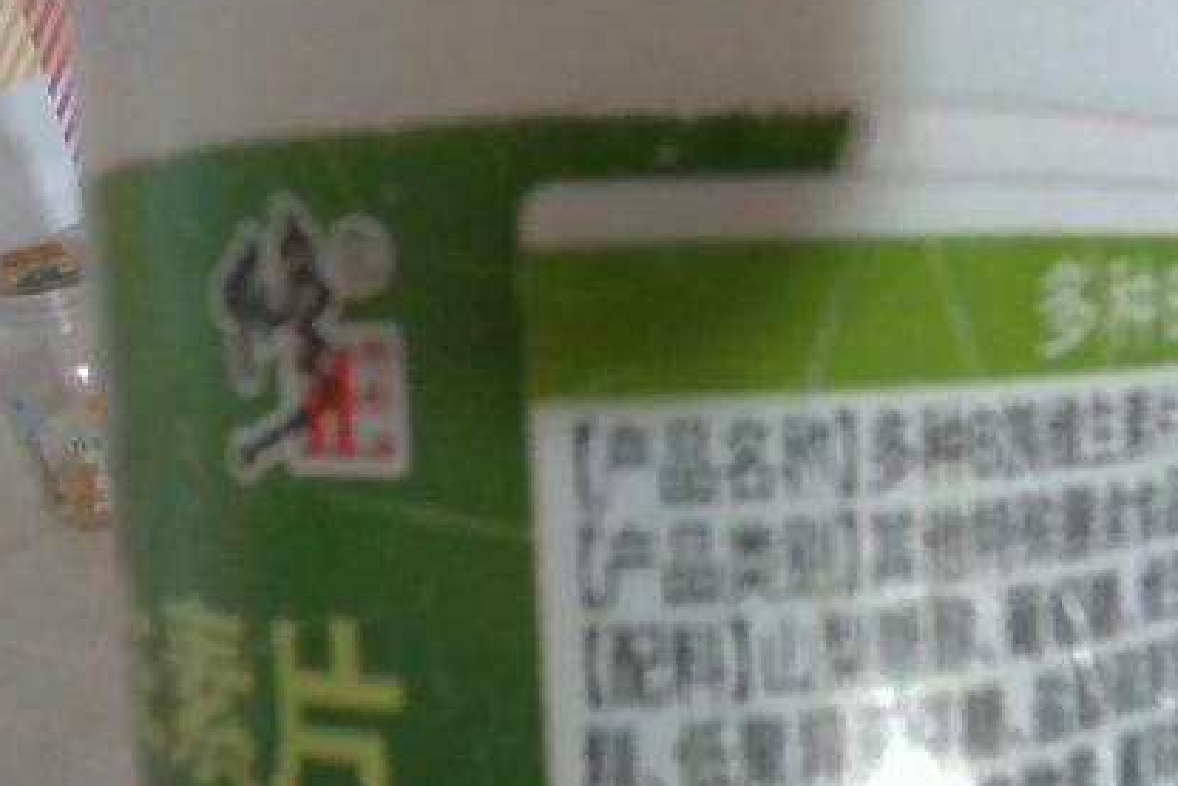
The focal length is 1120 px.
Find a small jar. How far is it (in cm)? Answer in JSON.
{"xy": [41, 341], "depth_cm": 36.0}
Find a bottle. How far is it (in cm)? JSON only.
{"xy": [682, 188], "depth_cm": 4.3}
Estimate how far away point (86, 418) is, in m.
0.37
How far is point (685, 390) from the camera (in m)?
0.04
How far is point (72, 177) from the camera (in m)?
0.58
